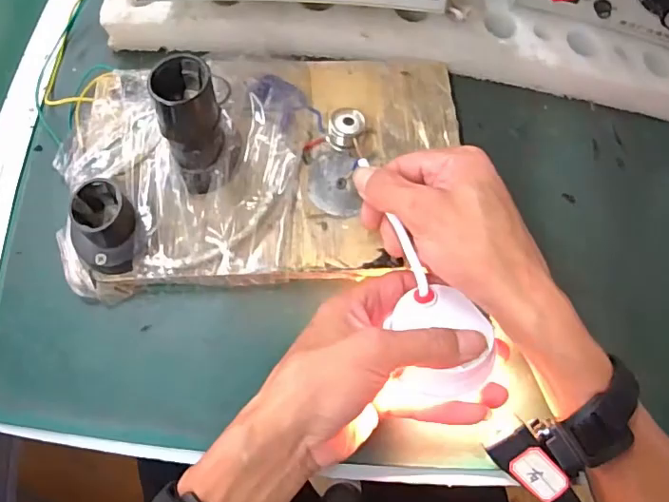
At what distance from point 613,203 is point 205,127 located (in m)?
0.301

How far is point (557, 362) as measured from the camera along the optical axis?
0.963ft

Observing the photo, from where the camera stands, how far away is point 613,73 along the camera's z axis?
409 millimetres

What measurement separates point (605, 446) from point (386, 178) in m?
0.199

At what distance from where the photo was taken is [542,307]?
0.291m

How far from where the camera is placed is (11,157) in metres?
0.418

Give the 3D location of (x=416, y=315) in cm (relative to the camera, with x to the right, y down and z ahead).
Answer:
(4.7, 3.7, 33.1)

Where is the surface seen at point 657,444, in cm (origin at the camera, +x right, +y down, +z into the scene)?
(18.7, 10.9, 28.6)

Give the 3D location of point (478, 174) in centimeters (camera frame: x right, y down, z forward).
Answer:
(8.0, -4.3, 32.0)

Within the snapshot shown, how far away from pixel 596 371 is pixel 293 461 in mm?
171

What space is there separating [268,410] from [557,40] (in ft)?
1.132

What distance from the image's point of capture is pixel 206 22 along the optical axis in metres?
0.412

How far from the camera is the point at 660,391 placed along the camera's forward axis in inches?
14.67

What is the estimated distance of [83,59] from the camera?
445mm

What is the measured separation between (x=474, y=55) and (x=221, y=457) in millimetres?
328

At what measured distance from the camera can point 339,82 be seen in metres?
0.420

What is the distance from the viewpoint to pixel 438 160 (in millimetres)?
337
